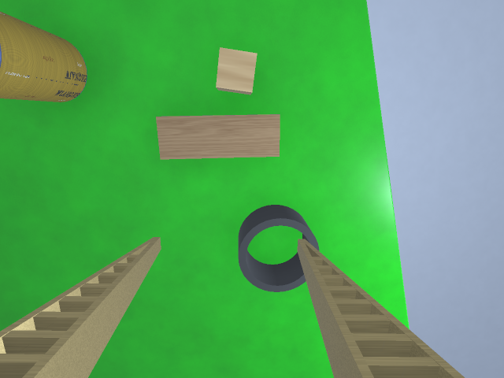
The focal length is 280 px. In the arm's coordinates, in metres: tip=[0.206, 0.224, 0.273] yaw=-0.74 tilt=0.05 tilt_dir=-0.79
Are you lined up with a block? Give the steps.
Block: at (218, 136)
Where the gripper would land: (233, 168)
Error right in the image ≈ -0.015 m
Error up in the image ≈ 0.042 m
Image right, in the arm's axes = (cos(yaw), sin(yaw)) = (cos(-0.74), sin(-0.74)) = (0.738, -0.674)
Image up, in the arm's axes = (-sin(yaw), cos(yaw)) = (0.674, 0.738)
Move = error right × image right + error up × image up = -0.015 × (0.738, -0.674) + 0.042 × (0.674, 0.738) = (0.017, 0.041) m
Target = tip + move = (0.206, 0.224) + (0.017, 0.041) = (0.223, 0.265) m
Distance to move = √(0.017² + 0.041²) = 0.044 m
Lined up (within 0.02 m)? 0.044 ≥ 0.02, so no
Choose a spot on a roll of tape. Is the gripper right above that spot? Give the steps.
Roll of tape: at (276, 272)
Where the gripper would land: (233, 168)
Error right in the image ≈ 0.054 m
Error up in the image ≈ -0.131 m
Image right, in the arm's axes = (cos(yaw), sin(yaw)) = (cos(-0.74), sin(-0.74)) = (0.738, -0.674)
Image up, in the arm's axes = (-sin(yaw), cos(yaw)) = (0.674, 0.738)
Move = error right × image right + error up × image up = 0.054 × (0.738, -0.674) + (-0.131) × (0.674, 0.738) = (-0.048, -0.133) m
Target = tip + move = (0.206, 0.224) + (-0.048, -0.133) = (0.158, 0.091) m
Distance to move = √((-0.048)² + (-0.133)²) = 0.141 m
Lined up (within 0.02 m)? 0.141 ≥ 0.02, so no
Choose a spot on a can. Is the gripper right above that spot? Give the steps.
Can: at (38, 64)
Where the gripper would land: (233, 168)
Error right in the image ≈ -0.157 m
Error up in the image ≈ 0.102 m
Image right, in the arm's axes = (cos(yaw), sin(yaw)) = (cos(-0.74), sin(-0.74)) = (0.738, -0.674)
Image up, in the arm's axes = (-sin(yaw), cos(yaw)) = (0.674, 0.738)
Move = error right × image right + error up × image up = -0.157 × (0.738, -0.674) + 0.102 × (0.674, 0.738) = (-0.047, 0.181) m
Target = tip + move = (0.206, 0.224) + (-0.047, 0.181) = (0.159, 0.405) m
Distance to move = √((-0.047)² + 0.181²) = 0.187 m
Lined up (within 0.02 m)? 0.187 ≥ 0.02, so no
